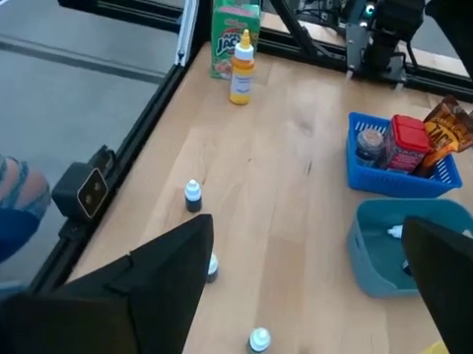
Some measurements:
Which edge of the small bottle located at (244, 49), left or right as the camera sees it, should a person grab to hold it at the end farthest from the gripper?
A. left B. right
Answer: A. left
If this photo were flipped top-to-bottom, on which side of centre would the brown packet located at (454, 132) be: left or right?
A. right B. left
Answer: A. right
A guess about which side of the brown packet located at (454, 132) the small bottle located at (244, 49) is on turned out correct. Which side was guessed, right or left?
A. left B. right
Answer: A. left
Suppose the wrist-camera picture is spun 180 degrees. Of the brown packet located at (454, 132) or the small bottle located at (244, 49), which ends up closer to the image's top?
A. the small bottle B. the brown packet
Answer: B. the brown packet
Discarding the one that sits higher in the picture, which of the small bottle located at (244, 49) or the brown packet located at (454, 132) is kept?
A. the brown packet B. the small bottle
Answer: A. the brown packet
